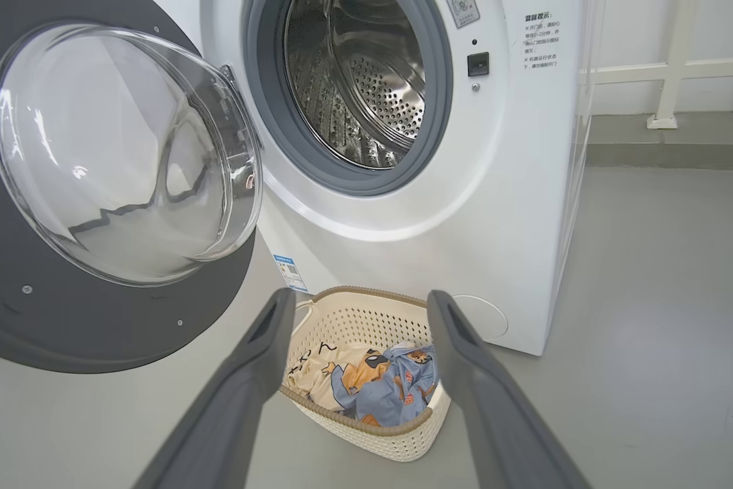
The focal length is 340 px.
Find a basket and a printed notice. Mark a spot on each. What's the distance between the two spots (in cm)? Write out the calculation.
Basket: pixel (367, 316), depth: about 61.4 cm
Printed notice: pixel (542, 26), depth: about 27.9 cm
Difference in the image plane: about 34.4 cm
Depth difference = 61.4 - 27.9 = 33.5 cm
Total distance = sqrt(difference in the image plane^2 + depth difference^2) = sqrt(34.4^2 + 33.5^2) = 48.0 cm
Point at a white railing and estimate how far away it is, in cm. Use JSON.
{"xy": [678, 68], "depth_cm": 81.3}
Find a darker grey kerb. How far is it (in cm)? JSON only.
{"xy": [349, 178], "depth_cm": 54.5}
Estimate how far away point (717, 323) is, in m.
0.50
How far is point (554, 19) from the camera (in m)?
0.27
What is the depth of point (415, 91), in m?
0.67
